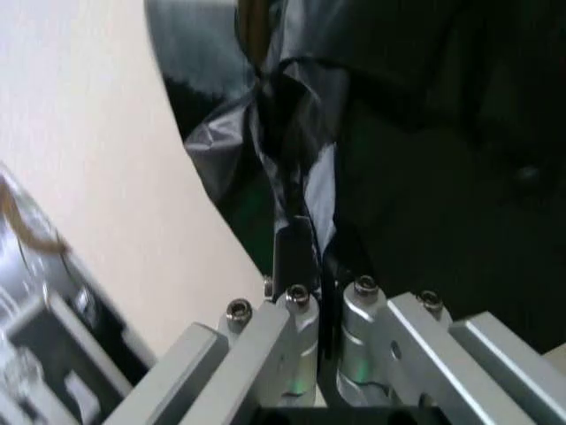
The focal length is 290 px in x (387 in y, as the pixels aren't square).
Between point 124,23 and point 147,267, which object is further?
point 147,267

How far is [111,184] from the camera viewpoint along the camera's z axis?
1.586ft

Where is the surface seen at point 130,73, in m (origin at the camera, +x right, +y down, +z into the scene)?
(-0.201, -0.147, 0.389)

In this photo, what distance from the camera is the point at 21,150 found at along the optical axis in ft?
1.78

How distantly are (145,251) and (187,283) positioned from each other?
3.58 inches

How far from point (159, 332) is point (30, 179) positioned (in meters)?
0.34

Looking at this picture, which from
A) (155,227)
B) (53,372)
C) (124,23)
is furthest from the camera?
(53,372)

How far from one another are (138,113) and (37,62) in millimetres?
195

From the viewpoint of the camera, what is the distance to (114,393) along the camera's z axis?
938 millimetres

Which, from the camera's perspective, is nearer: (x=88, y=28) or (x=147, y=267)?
(x=88, y=28)

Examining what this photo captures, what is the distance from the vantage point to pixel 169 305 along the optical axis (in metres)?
0.54

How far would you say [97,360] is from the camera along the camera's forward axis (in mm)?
939

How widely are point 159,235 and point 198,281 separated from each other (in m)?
0.09

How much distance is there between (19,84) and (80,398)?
2.427 feet

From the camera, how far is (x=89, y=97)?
0.43m

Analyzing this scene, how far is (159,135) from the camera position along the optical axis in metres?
0.41

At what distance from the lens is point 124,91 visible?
0.41m

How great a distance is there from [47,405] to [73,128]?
725 mm

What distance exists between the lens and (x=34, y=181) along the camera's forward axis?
565 millimetres

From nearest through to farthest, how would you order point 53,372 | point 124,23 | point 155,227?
1. point 124,23
2. point 155,227
3. point 53,372

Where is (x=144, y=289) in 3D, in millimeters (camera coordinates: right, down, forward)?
(-259, 107, 556)

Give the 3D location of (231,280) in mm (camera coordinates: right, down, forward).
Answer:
(-74, 76, 457)
